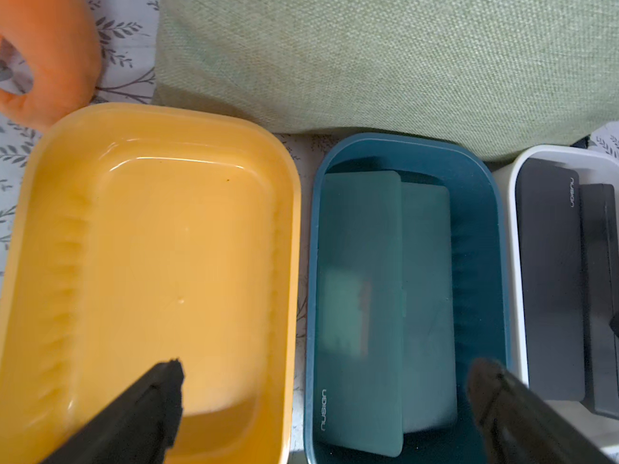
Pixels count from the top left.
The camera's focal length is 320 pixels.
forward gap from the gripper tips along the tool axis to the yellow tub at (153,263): 14 centimetres
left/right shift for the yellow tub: left: 14 centimetres
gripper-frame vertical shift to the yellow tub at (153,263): down: 7 centimetres
